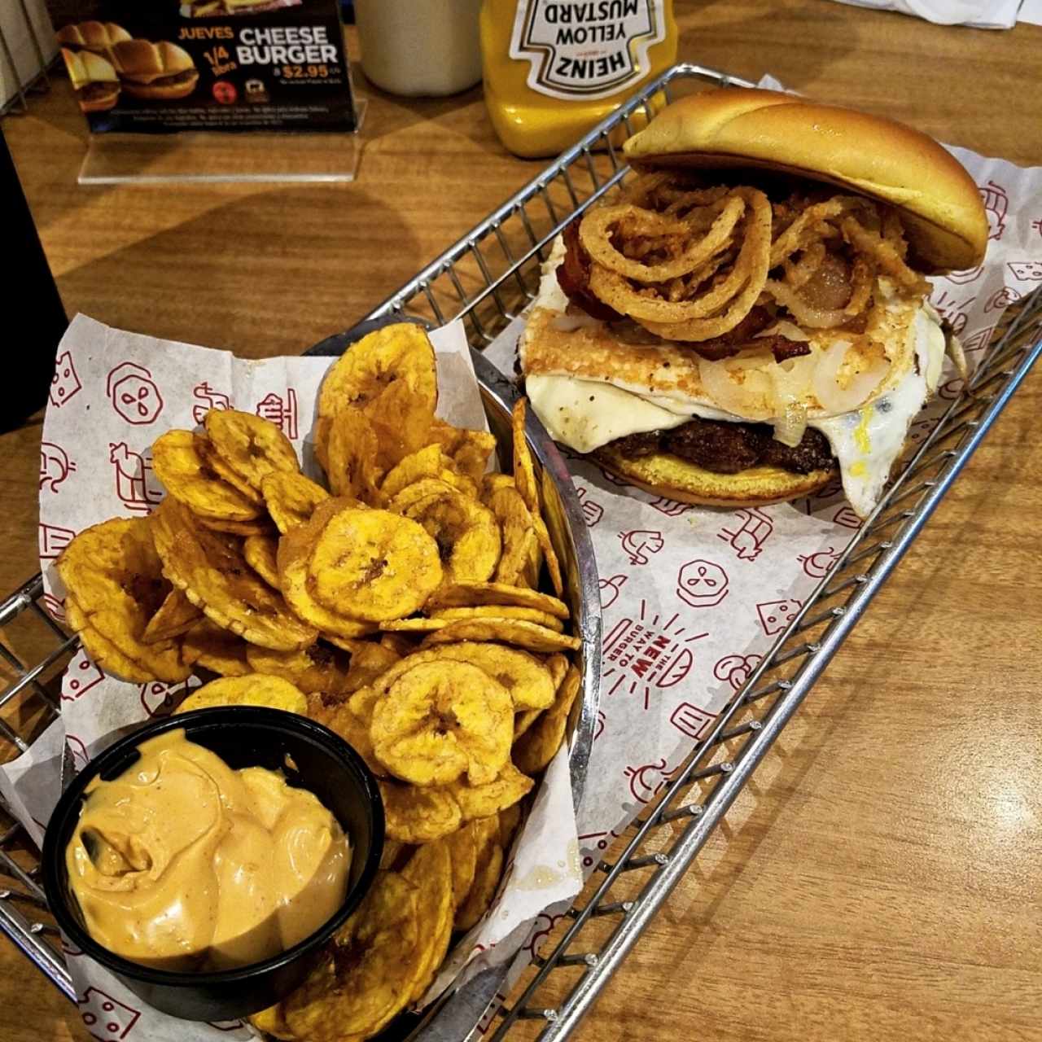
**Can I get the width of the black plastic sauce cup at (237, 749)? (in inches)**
2.6 in

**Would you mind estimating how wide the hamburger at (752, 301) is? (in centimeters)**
12.0 cm

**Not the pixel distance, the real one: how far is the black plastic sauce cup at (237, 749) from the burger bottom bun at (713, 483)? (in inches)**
6.6 in

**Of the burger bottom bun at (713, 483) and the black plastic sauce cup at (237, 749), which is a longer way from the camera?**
The burger bottom bun

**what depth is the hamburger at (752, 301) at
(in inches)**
16.0 in

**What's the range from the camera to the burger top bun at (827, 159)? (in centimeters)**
41.0 cm

